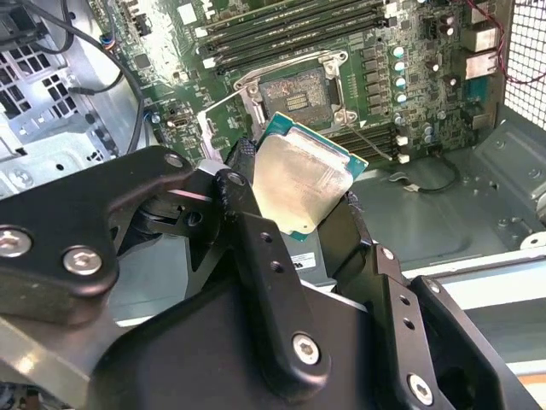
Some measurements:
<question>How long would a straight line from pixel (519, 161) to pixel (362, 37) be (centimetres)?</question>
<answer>About 15.4 centimetres, straight-line.</answer>
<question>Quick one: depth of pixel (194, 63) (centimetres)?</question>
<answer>The depth is 29.5 centimetres.</answer>
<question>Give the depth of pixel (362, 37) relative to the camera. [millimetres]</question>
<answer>Close to 279 millimetres.</answer>
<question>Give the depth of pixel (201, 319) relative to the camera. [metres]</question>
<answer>Close to 0.065 metres.</answer>
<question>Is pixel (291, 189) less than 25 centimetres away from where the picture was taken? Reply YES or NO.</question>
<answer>YES</answer>
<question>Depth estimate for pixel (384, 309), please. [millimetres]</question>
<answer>Its depth is about 87 millimetres.</answer>
